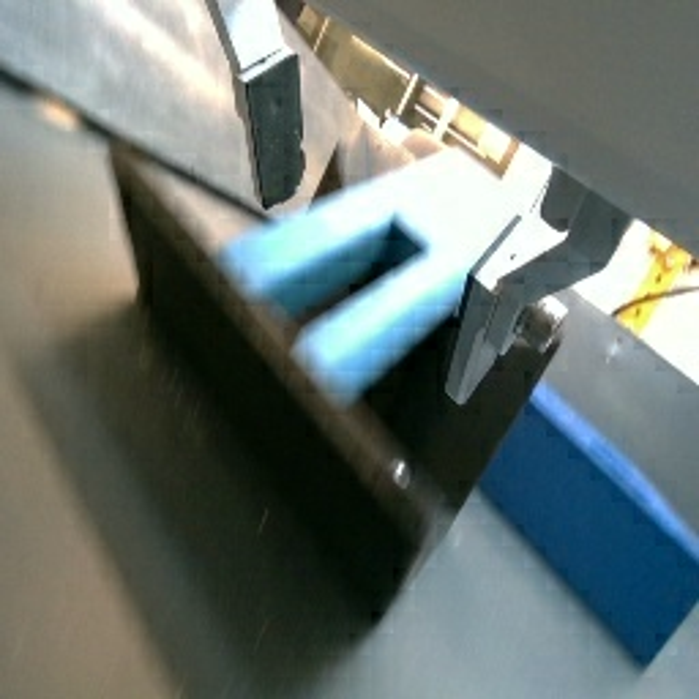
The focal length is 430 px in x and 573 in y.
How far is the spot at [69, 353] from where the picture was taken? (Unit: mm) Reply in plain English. The spot at [69, 353] sits 112 millimeters from the camera.
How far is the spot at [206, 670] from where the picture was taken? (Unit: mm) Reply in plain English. The spot at [206, 670] sits 76 millimeters from the camera.
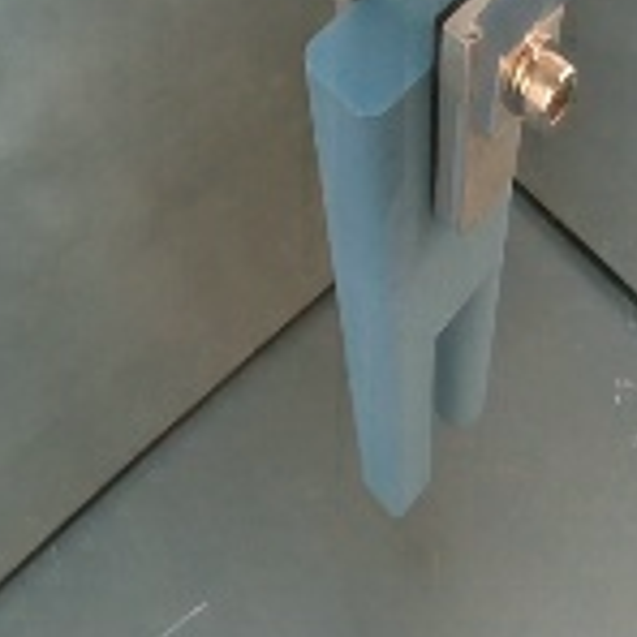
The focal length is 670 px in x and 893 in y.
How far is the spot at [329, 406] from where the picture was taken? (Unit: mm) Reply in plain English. The spot at [329, 406] sits 376 millimeters from the camera.
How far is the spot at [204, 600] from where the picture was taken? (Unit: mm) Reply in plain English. The spot at [204, 600] sits 333 millimeters from the camera.
